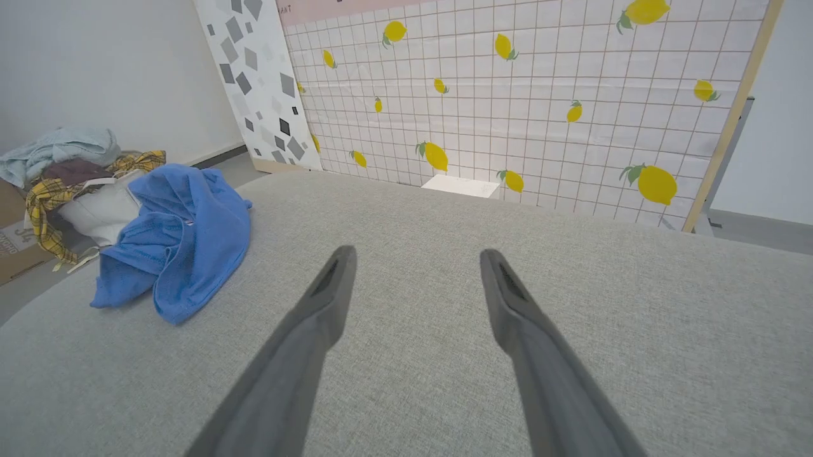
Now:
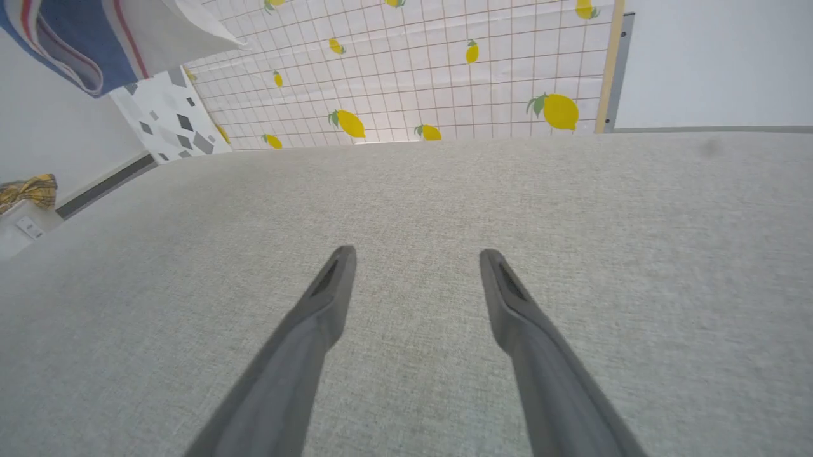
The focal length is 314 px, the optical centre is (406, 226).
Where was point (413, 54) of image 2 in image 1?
[514, 104]
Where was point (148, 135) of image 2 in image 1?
[250, 131]
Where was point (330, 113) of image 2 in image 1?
[418, 144]
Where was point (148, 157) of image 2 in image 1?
[244, 147]
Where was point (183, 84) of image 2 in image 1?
[292, 94]
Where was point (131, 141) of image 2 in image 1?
[233, 133]
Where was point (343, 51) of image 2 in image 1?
[445, 90]
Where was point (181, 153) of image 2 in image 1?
[274, 152]
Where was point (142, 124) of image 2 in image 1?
[247, 121]
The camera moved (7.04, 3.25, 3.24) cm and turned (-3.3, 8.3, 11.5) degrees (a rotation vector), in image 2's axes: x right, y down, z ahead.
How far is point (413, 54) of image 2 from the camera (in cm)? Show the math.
In image 1: (514, 104)
Lens distortion: small
Without the rotation = (514, 104) rotated by (3.3, -8.3, -11.5) degrees = (440, 73)
Parallax in x = 440 - 413 = 27 px
Pixels from centre = 440 - 406 = 34 px
Depth = (focal length * move right - pixels from centre * move ahead) / parallax = (314 * 7.04 - 34 * 3.24) / 27 = (2210.56 - 110.16) / 27 = 2100.4 / 27 = 77.8 cm
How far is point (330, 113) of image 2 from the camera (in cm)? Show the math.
In image 1: (418, 144)
Lens distortion: small
Without the rotation = (418, 144) rotated by (3.3, -8.3, -11.5) degrees = (354, 127)
Parallax in x = 354 - 330 = 24 px
Pixels from centre = 354 - 406 = -52 px
Depth = (focal length * move right - pixels from centre * move ahead) / parallax = (314 * 7.04 - (-52) * 3.24) / 24 = (2210.56 - (-168.48)) / 24 = 2379.04 / 24 = 99.1 cm
